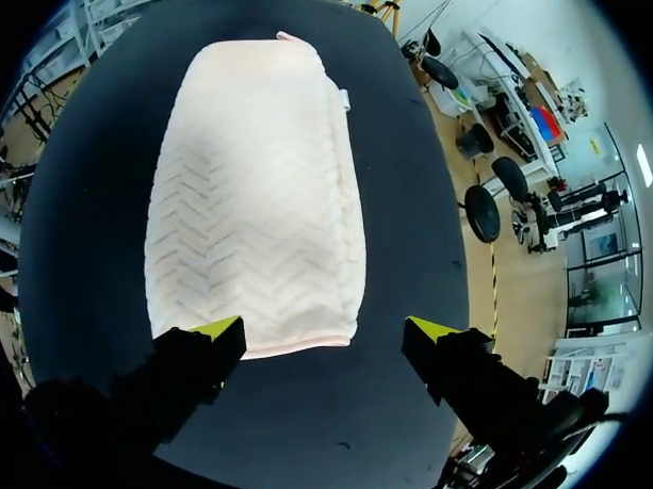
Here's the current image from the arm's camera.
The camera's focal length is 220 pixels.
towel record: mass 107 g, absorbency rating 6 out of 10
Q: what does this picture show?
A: a folded pale towel with a zigzag texture lies on a dark table in front of two black gripper jaws with yellow tips.
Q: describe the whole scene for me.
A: a folded whitish towel lies on a dark tabletop, with two black and yellow grippers reaching in from the bottom of the view. around the table is a bright workspace with a tan floor, black stools, a cluttered desk and shelves. the wide lens curves everything and darkens the corners.
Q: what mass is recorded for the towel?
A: the towel's recorded mass is 107 g.
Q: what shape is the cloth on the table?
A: roughly rectangular with rounded corners
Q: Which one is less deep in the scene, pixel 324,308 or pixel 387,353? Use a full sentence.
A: Out of pixel 324,308 and pixel 387,353, closest to the camera is pixel 324,308.
